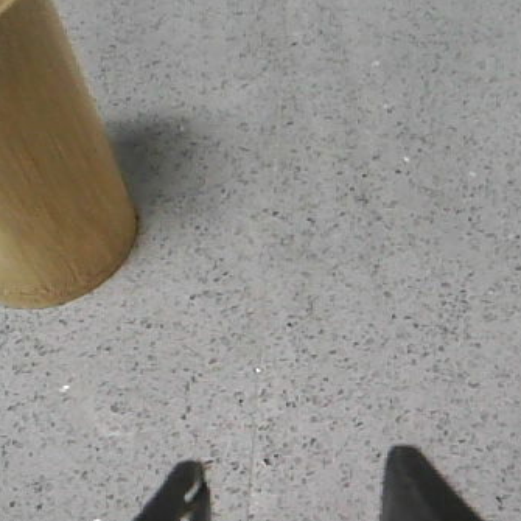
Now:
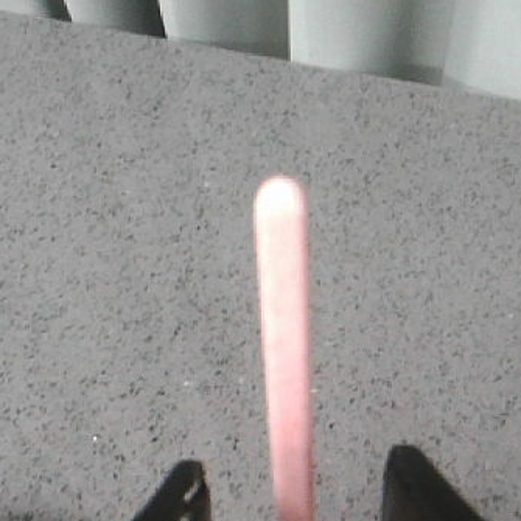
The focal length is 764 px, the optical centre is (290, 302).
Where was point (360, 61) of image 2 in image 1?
out of view
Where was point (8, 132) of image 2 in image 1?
out of view
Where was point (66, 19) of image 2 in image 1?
out of view
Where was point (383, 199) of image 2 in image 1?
out of view
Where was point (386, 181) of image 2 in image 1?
out of view
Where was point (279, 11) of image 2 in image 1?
out of view
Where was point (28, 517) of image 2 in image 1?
out of view
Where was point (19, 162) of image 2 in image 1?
out of view
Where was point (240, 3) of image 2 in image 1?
out of view
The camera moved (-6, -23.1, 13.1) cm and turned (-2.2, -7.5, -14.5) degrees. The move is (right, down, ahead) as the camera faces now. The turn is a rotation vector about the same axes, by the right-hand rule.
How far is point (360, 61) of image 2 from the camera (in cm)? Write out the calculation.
Match in image 1: out of view, so can't triangulate
Depth by eye ≈ 44.1 cm
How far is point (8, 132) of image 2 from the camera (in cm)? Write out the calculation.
Match in image 1: out of view, so can't triangulate
Depth by eye ≈ 42.4 cm
